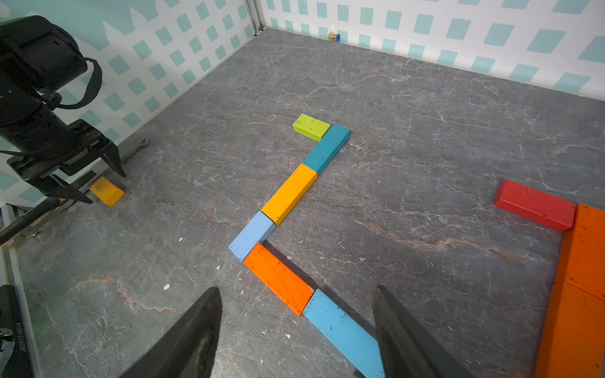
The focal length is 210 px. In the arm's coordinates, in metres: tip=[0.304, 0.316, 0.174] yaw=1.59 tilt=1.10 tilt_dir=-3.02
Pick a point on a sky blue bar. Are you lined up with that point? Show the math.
Sky blue bar: at (345, 334)
Where the gripper would land if lowered straight down: (324, 328)
Error right in the image ≈ 0.020 m
Error up in the image ≈ -0.004 m
Image right, in the arm's axes = (cos(yaw), sin(yaw)) = (cos(1.59), sin(1.59)) = (-0.019, 1.000)
Image up, in the arm's axes = (-sin(yaw), cos(yaw)) = (-1.000, -0.019)
Move = error right · image right + error up · image up = 0.020 · (-0.019, 1.000) + (-0.004) · (-1.000, -0.019) = (0.004, 0.020) m
Target = tip + move = (0.304, 0.316) + (0.004, 0.020) = (0.308, 0.336) m
Distance to move = √(0.004² + 0.020²) = 0.02040 m
Lined up (within 0.02 m)? 0.02040 ≥ 0.02, so no
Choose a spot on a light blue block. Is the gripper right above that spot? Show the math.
Light blue block: at (259, 227)
Where the gripper would land if lowered straight down: (324, 328)
Error right in the image ≈ -0.080 m
Error up in the image ≈ 0.105 m
Image right, in the arm's axes = (cos(yaw), sin(yaw)) = (cos(1.59), sin(1.59)) = (-0.019, 1.000)
Image up, in the arm's axes = (-sin(yaw), cos(yaw)) = (-1.000, -0.019)
Move = error right · image right + error up · image up = -0.080 · (-0.019, 1.000) + 0.105 · (-1.000, -0.019) = (-0.103, -0.082) m
Target = tip + move = (0.304, 0.316) + (-0.103, -0.082) = (0.201, 0.234) m
Distance to move = √((-0.103)² + (-0.082)²) = 0.132 m
Lined up (within 0.02 m)? 0.132 ≥ 0.02, so no
